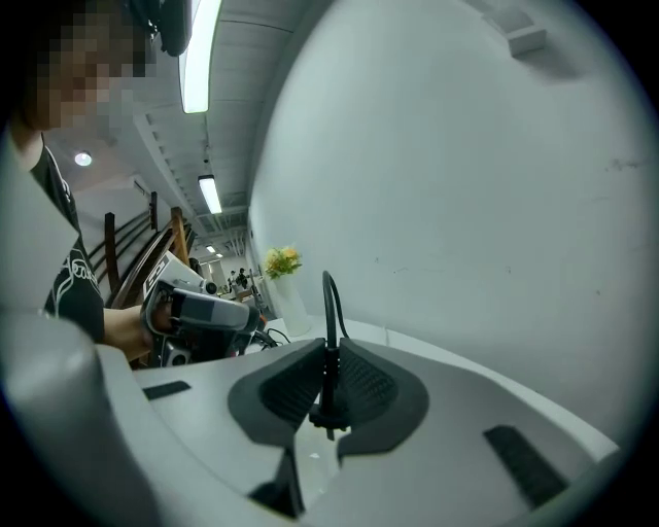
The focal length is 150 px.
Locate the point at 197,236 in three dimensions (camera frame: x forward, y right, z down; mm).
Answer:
(3384, -3556, -709)

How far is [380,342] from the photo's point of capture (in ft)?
1.34

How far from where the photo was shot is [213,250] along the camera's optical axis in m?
3.70

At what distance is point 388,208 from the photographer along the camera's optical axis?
15.33 inches

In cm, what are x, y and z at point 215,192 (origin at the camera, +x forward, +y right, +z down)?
(188.4, -169.5, -103.3)

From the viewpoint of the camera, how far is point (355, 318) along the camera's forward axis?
62.0 cm

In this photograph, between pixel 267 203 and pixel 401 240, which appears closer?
pixel 401 240

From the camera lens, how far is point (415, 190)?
1.028 ft

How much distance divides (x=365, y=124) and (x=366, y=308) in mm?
606

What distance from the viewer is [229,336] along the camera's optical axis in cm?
13.1

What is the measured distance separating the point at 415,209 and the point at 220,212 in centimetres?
332.5

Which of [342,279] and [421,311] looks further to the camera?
[342,279]

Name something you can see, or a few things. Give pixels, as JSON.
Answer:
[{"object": "cord", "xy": [331, 304]}]

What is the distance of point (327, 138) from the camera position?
508 millimetres

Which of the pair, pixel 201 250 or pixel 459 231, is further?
pixel 201 250

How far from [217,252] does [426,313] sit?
4.83m

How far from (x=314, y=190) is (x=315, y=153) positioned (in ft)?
0.55

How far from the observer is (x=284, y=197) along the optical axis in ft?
3.31
